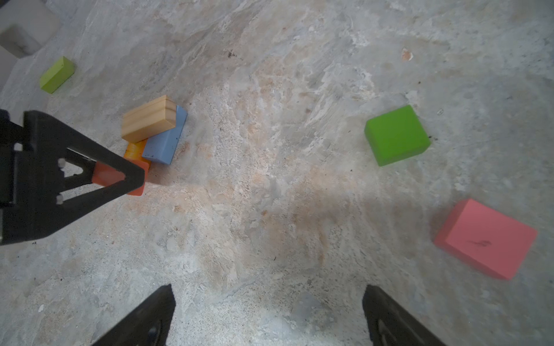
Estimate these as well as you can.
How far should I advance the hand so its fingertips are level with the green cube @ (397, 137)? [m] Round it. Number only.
0.07
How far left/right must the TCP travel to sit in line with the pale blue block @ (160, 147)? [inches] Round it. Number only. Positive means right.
-4
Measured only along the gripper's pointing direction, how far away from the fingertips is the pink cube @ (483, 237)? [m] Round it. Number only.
0.02
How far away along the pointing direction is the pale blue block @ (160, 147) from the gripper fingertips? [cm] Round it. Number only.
14
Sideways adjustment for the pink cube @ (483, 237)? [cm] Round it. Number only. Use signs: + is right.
12
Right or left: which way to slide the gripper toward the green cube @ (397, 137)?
right
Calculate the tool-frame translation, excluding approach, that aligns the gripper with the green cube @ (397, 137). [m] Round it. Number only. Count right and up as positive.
[0.09, 0.06]
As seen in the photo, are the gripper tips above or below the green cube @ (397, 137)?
below
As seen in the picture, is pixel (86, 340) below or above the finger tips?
below
